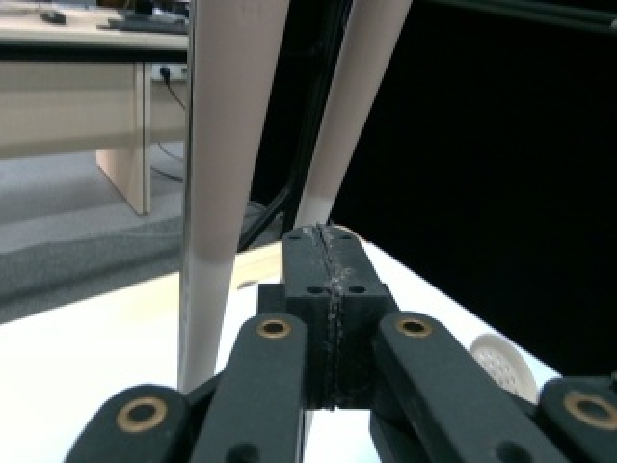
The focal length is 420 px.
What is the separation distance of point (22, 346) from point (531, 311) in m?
1.205

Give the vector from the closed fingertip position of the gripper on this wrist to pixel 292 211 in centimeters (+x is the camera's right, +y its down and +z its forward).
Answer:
(-6.9, -8.8, 155.0)

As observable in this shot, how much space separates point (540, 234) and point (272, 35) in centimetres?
116.6

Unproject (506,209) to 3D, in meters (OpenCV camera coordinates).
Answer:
(0.542, -0.061, 1.184)

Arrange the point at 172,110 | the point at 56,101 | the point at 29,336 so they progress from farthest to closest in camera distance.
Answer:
the point at 172,110
the point at 56,101
the point at 29,336

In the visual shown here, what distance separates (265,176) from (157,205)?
0.603 metres

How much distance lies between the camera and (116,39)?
990mm

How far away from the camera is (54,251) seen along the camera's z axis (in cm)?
153.4

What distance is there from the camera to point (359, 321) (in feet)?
0.274

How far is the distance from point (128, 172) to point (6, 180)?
24.42 inches

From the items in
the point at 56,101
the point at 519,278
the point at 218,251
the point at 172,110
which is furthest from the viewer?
the point at 172,110

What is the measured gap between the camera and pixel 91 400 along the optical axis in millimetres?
362

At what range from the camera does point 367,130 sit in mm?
1460

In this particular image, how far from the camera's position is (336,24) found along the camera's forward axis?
1321 mm

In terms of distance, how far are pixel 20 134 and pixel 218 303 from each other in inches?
60.32

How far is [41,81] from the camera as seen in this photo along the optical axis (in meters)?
1.328

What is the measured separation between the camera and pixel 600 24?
946mm

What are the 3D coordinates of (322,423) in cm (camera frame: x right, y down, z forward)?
(1.3, 18.3, 39.9)

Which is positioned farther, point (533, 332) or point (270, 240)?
point (270, 240)

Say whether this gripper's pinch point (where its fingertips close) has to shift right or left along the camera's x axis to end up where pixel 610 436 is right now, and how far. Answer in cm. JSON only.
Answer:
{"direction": "right", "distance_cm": 3.4}

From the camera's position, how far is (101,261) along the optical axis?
1.549 meters

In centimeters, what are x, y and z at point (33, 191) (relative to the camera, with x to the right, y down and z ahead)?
(-126.7, -18.3, 184.5)

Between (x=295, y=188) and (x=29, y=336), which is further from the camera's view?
(x=295, y=188)

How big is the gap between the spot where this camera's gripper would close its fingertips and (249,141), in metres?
0.075

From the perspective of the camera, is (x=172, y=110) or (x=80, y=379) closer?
(x=80, y=379)

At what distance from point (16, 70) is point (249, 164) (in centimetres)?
149.6

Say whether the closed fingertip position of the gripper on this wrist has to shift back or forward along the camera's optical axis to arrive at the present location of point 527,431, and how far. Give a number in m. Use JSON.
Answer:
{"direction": "back", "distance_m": 0.061}
